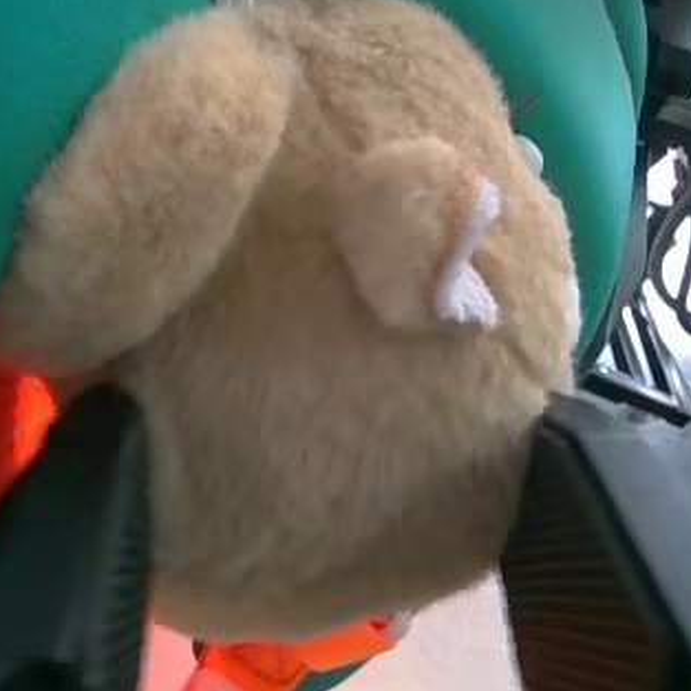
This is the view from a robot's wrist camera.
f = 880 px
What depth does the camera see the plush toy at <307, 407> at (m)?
0.086

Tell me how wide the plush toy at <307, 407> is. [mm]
51

